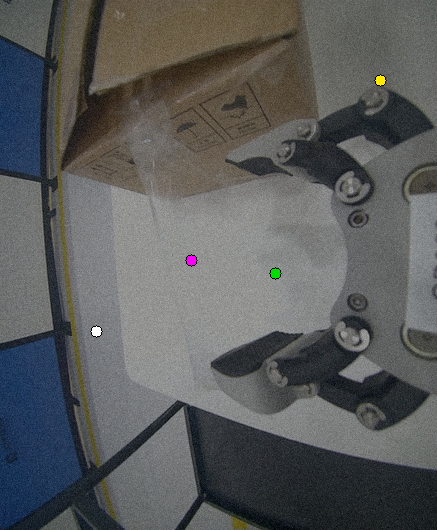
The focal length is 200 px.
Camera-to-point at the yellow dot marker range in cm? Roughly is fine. Maybe 18 cm.
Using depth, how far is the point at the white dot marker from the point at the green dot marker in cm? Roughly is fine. My estimate is 189 cm.
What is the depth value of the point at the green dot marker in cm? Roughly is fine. 25 cm or so.
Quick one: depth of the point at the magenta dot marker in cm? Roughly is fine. It's 32 cm away.
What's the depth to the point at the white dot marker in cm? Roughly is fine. Looks like 165 cm.
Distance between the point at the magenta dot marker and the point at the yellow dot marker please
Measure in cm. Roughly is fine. I get 31 cm.
